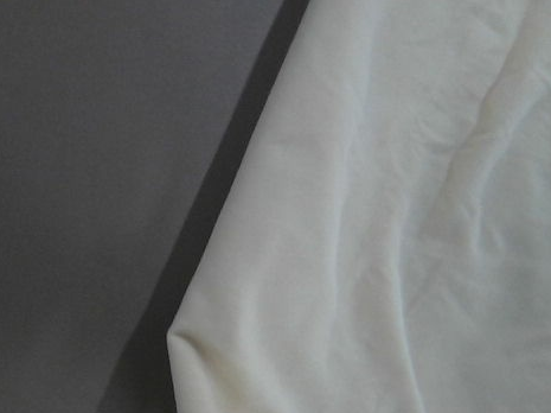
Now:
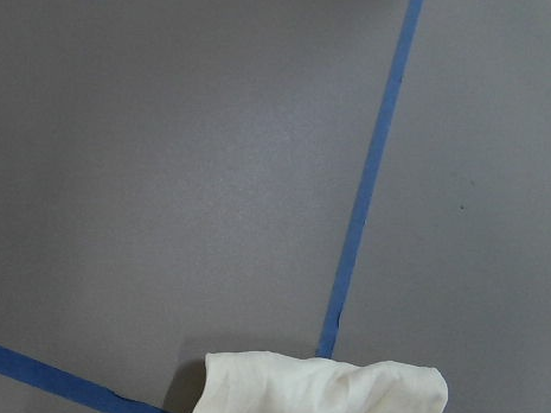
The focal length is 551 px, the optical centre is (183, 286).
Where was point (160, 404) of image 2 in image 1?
out of view
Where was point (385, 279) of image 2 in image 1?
out of view
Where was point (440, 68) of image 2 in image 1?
out of view
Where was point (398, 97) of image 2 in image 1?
out of view
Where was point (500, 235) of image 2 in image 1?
out of view
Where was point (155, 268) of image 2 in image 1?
out of view
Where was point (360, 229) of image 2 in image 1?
out of view
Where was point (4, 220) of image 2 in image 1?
out of view
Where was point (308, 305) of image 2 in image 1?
out of view
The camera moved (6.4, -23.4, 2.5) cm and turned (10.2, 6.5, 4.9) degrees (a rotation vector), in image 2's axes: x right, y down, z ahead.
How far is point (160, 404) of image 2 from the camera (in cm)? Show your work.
Match in image 1: out of view, so can't triangulate
Depth by eye ≈ 24.1 cm
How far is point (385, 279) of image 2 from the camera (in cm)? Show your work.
Match in image 1: out of view, so can't triangulate
Depth by eye ≈ 30.4 cm
